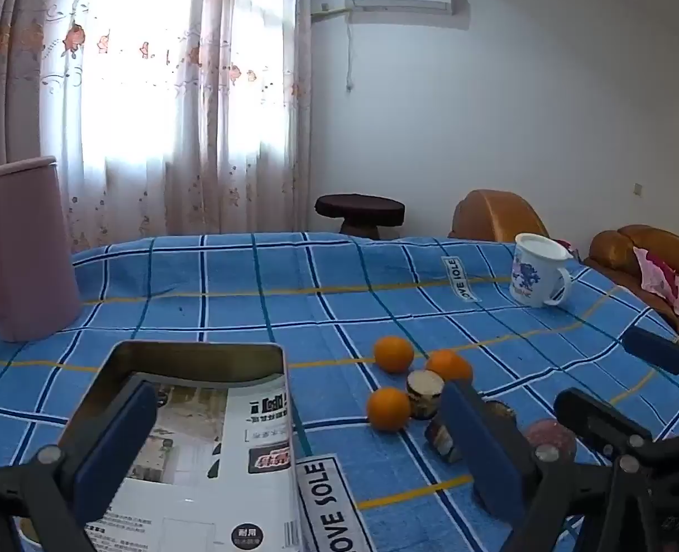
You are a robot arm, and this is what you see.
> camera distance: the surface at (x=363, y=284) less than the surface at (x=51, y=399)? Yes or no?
No.
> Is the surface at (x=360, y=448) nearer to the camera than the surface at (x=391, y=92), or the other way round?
The surface at (x=360, y=448).
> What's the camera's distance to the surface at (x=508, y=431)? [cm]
7.5 cm.
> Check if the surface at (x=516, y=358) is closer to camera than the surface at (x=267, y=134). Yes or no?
Yes.
